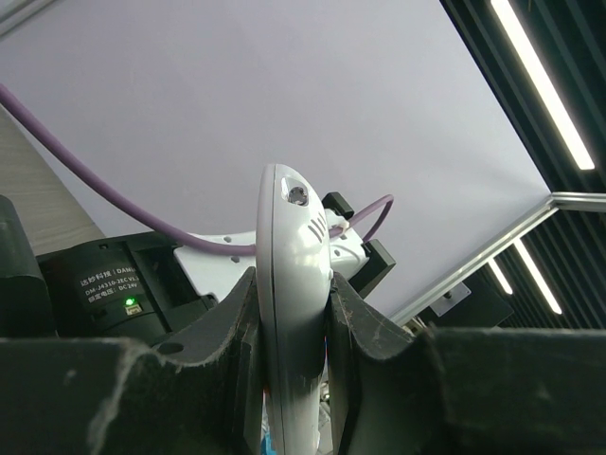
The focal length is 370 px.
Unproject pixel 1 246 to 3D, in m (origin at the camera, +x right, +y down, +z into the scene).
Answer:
(-0.089, 0.005, 0.108)

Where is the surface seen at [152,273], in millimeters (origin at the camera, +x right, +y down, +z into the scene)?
(-81, 23, 198)

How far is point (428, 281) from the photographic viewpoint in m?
0.962

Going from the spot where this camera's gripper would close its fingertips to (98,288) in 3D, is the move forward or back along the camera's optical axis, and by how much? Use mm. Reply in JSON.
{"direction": "forward", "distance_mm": 27}

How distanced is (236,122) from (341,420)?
80.4 cm

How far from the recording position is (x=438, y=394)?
0.034m

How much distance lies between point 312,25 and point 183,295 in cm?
78.5

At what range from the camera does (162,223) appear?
0.215m

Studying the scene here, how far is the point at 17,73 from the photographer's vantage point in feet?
2.460

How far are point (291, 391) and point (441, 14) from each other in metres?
0.965

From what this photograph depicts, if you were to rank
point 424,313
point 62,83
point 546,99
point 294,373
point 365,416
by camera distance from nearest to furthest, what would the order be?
point 365,416 → point 294,373 → point 62,83 → point 424,313 → point 546,99

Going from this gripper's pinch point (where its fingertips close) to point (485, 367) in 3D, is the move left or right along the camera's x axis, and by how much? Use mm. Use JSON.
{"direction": "right", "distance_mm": 19}

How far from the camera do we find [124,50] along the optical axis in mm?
768

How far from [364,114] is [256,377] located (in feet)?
2.724

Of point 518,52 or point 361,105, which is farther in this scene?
point 518,52

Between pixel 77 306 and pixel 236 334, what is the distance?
126mm

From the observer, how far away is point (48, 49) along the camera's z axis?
751 millimetres

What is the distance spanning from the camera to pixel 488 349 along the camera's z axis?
33 millimetres

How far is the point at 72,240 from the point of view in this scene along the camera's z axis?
652 millimetres

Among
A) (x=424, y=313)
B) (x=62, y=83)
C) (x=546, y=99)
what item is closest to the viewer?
(x=62, y=83)

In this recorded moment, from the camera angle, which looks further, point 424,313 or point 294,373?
point 424,313

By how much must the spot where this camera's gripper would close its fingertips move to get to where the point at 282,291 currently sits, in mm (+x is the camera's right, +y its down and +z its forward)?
(-2, -3, -57)

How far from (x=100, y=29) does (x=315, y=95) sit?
1.527 feet

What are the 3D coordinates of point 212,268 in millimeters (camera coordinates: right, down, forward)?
(-55, 24, 224)

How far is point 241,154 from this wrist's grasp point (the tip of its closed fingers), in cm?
71.8

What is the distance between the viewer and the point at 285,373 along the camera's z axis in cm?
10.1

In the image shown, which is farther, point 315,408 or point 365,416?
point 315,408
